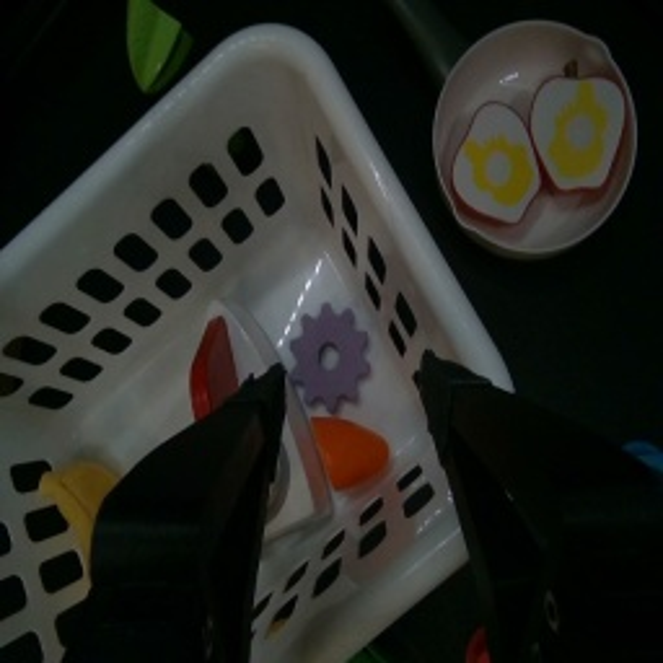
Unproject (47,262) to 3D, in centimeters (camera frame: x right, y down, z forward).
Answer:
(-14.1, -2.5, 19.9)

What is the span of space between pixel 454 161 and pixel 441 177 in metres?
0.016

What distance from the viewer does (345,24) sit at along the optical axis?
32.9 cm

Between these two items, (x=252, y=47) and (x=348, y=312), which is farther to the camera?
(x=348, y=312)

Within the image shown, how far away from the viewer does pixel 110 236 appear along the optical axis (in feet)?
0.690

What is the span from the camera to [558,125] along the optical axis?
269mm

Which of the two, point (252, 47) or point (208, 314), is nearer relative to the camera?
point (252, 47)

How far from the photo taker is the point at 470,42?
30.4 centimetres

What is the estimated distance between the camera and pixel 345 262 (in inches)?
10.72

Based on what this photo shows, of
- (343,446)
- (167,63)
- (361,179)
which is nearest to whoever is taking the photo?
(361,179)

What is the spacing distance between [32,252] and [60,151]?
0.218 m

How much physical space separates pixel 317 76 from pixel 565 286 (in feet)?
0.636

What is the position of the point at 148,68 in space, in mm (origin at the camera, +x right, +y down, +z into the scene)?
(-160, -169, 348)

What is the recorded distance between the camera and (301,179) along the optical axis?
0.834 feet

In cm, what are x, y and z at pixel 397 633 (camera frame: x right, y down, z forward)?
(3.8, 13.5, 23.9)

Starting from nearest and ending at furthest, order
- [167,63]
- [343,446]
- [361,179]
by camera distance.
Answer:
[361,179] < [343,446] < [167,63]

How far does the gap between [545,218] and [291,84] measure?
0.600ft

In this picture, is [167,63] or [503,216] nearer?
[503,216]

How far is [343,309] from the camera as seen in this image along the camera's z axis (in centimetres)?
28.1

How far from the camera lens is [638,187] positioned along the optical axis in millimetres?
269

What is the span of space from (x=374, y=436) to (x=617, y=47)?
0.270m

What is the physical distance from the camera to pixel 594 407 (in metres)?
0.251

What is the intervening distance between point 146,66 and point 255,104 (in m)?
0.207
